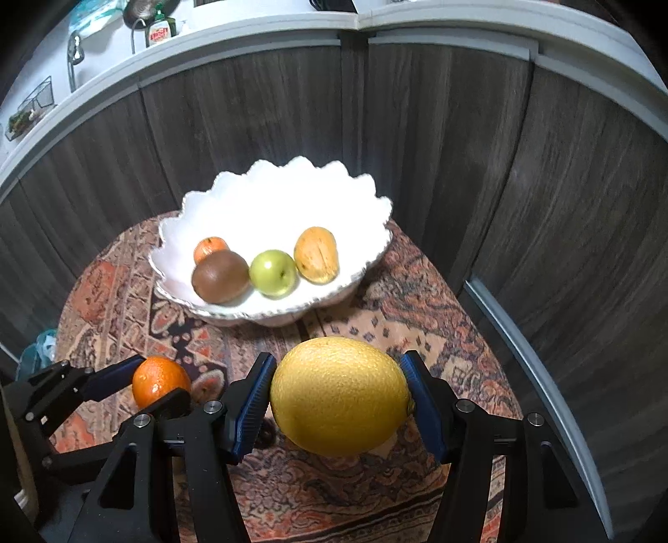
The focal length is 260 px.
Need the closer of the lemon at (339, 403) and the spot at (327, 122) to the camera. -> The lemon at (339, 403).
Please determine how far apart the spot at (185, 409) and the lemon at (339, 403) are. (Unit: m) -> 0.113 metres.
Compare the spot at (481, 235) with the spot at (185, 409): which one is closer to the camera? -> The spot at (185, 409).
